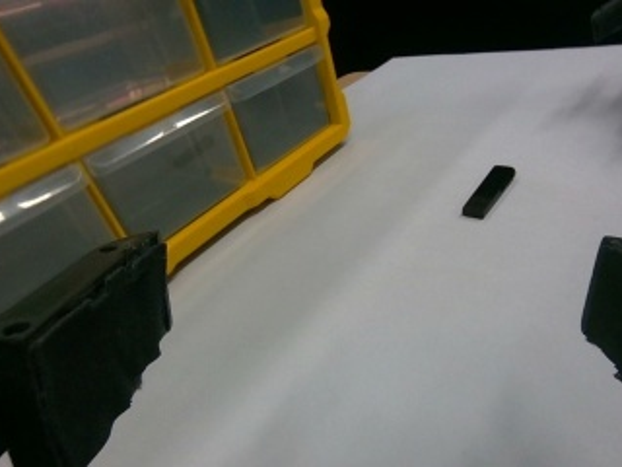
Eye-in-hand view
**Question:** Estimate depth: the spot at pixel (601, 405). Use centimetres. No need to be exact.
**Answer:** 17 centimetres

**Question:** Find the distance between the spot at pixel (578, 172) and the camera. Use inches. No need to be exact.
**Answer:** 12 inches

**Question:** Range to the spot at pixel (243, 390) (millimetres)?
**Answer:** 221 millimetres

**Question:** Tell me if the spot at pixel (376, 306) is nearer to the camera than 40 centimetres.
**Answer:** Yep

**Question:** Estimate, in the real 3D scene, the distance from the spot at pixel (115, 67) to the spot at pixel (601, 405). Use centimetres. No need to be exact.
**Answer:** 32 centimetres

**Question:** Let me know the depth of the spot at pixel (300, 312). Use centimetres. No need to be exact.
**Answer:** 26 centimetres

